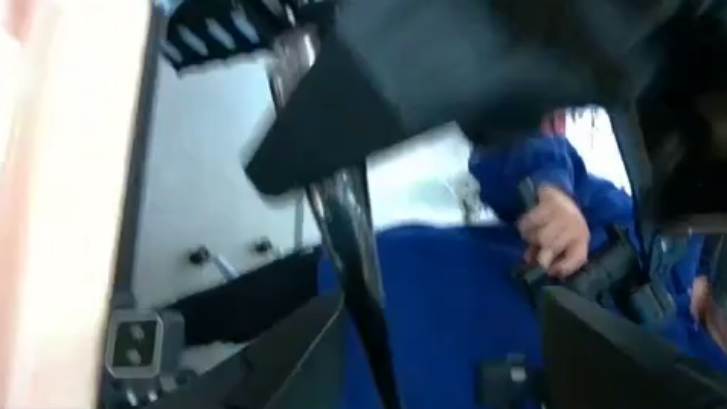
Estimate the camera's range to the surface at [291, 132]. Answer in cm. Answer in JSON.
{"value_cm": 10.5}

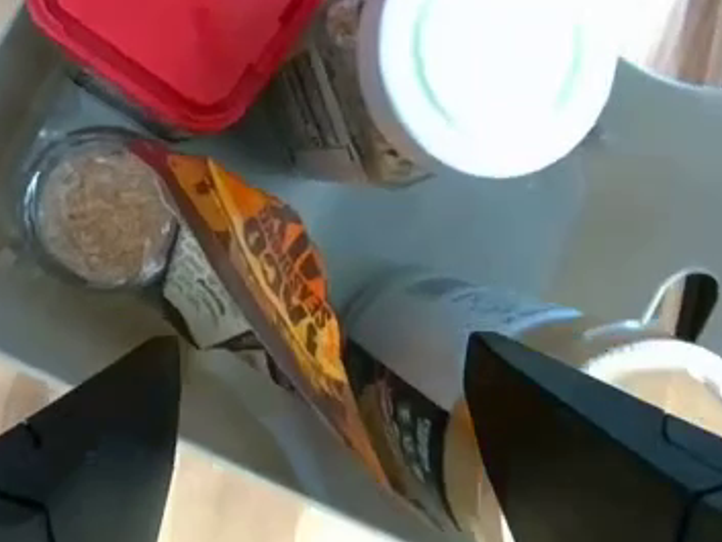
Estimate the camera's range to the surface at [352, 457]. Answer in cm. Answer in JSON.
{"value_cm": 15.8}

